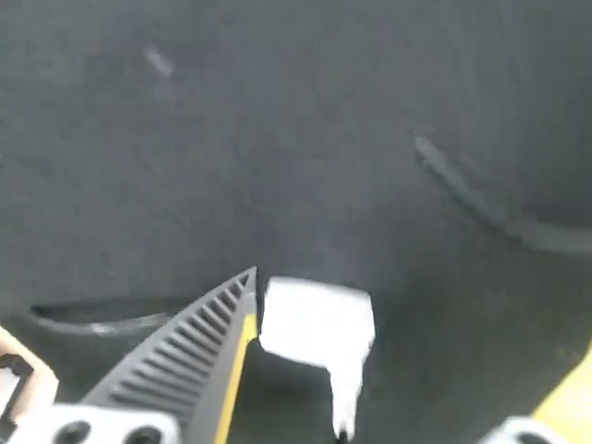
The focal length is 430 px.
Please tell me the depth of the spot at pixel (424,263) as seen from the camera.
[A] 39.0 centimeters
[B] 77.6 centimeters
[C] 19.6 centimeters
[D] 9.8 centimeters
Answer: C
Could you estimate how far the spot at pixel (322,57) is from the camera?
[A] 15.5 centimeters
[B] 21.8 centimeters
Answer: A
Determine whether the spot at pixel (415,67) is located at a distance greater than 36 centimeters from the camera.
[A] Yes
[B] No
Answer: B
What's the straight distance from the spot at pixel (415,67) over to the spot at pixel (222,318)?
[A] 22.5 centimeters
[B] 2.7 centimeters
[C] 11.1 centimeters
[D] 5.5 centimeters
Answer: C
